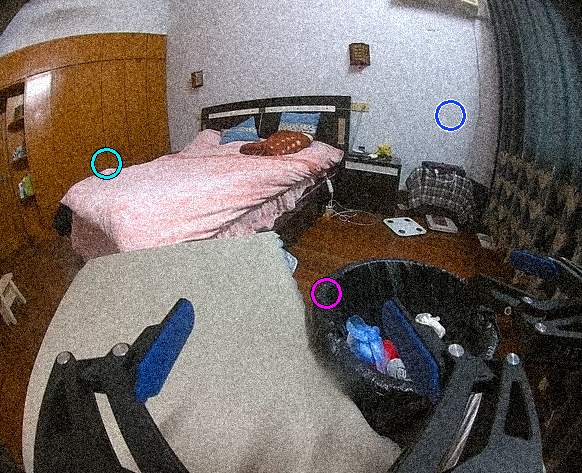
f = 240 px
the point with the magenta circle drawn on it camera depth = 391 millimeters
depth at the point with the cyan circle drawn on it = 2365 millimeters
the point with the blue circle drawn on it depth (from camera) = 1592 millimeters
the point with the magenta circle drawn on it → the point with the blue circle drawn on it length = 2218 millimeters
